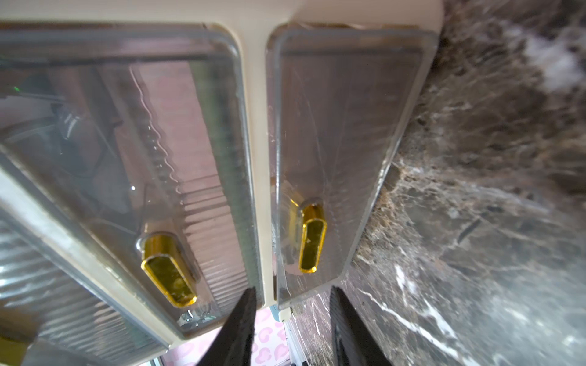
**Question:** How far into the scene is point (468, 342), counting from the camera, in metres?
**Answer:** 0.107

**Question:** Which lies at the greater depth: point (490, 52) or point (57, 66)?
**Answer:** point (490, 52)

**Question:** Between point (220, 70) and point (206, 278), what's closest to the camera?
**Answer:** point (220, 70)

